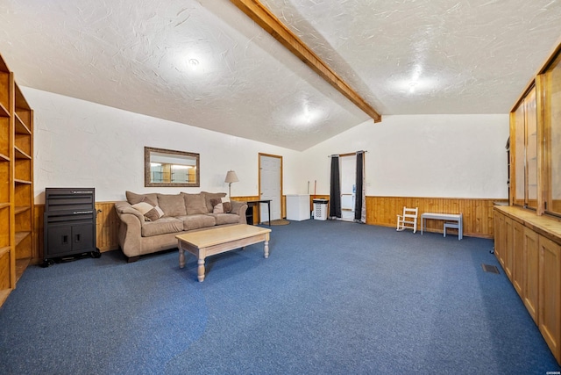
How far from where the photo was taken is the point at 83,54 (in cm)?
245

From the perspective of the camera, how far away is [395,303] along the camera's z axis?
1951 mm

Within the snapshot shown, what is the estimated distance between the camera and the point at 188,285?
2312mm

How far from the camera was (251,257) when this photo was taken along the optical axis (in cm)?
317

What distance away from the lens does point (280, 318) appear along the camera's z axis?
174cm

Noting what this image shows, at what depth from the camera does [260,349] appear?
1.41 m

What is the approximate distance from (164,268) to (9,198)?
5.18 ft

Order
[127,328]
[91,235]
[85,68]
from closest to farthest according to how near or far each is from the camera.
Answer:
[127,328] < [85,68] < [91,235]

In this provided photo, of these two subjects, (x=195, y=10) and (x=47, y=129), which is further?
(x=47, y=129)

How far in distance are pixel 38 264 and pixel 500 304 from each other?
5200mm

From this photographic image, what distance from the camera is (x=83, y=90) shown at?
10.2ft

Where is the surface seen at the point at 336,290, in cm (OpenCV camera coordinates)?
(55, 102, 220)

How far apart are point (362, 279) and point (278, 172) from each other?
4.67m

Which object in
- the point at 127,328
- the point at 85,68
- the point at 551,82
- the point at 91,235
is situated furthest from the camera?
the point at 91,235

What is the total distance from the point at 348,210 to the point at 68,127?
301 inches

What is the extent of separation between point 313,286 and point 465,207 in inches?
171

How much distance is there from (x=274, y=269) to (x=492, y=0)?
333 cm

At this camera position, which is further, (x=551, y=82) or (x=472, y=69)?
(x=472, y=69)

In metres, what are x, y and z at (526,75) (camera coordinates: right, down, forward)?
(3.26, -1.49, 2.93)

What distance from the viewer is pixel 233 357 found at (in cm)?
134

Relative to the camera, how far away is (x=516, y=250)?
2137 millimetres

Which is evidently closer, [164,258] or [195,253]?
[195,253]

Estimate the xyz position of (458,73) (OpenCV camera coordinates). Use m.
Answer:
(2.48, -1.59, 3.09)
